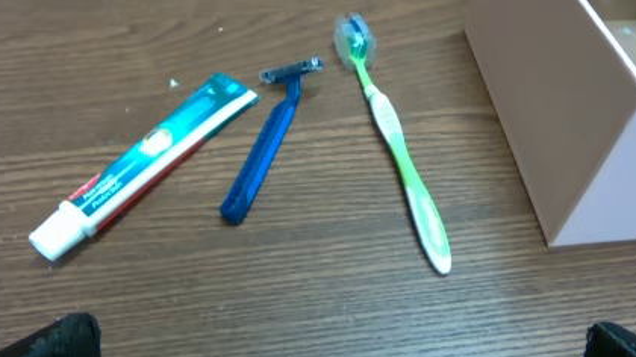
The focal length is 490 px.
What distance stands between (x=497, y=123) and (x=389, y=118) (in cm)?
6.6

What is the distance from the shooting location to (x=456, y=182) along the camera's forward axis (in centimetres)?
26.6

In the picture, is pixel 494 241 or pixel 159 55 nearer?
pixel 494 241

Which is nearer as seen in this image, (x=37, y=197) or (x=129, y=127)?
(x=37, y=197)

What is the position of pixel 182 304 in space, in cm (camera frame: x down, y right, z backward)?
(5.8, -6.2, -23.0)

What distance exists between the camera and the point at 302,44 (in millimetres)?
347

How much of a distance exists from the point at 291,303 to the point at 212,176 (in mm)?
88

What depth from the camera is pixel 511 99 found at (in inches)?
10.65

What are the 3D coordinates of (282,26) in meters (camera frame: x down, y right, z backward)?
(-0.112, -0.026, -0.362)

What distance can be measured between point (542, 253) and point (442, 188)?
6.0 cm

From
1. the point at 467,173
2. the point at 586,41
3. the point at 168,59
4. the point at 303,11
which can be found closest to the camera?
the point at 586,41

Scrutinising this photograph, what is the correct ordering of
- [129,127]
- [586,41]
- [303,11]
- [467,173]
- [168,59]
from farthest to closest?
[303,11]
[168,59]
[129,127]
[467,173]
[586,41]

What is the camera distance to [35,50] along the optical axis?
35.3 cm

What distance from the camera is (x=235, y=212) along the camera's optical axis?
252mm

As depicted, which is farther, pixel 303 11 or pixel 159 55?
pixel 303 11

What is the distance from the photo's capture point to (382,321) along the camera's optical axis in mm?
220

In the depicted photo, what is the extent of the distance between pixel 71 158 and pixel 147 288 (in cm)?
10.3

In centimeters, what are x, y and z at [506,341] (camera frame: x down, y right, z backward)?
(7.1, 8.3, -21.2)

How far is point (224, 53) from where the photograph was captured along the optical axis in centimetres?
34.3

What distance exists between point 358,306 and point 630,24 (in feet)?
0.97

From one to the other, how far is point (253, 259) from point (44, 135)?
0.519ft

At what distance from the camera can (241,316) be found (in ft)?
0.74

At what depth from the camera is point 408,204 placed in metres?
0.26
